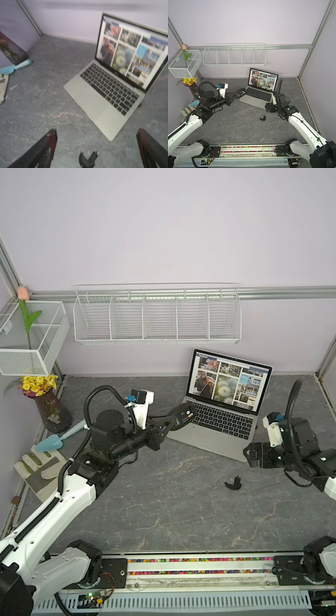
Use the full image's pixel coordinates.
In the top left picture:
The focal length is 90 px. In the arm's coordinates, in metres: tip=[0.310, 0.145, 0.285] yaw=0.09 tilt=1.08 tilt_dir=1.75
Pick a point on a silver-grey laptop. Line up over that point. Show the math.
Silver-grey laptop: pixel (92, 101)
Spot straight below the gripper: (108, 147)
Offset right in the image: about -0.058 m
Offset up in the image: about 0.148 m
Image right, in the arm's axes = (cos(yaw), sin(yaw)) = (cos(0.09), sin(0.09)) = (0.996, 0.090)
Image up, in the arm's axes = (-sin(yaw), cos(yaw)) = (-0.090, 0.996)
Move = offset right * image right + offset up * image up = -0.058 * (0.996, 0.090) + 0.148 * (-0.090, 0.996) = (-0.071, 0.142) m
Target = tip + move = (0.310, 0.145) + (-0.071, 0.142) = (0.239, 0.287) m
Length of the move = sqrt((-0.071)^2 + 0.142^2) = 0.159 m
Lined up to begin with (within 0.02 m)? 0.159 >= 0.02, so no
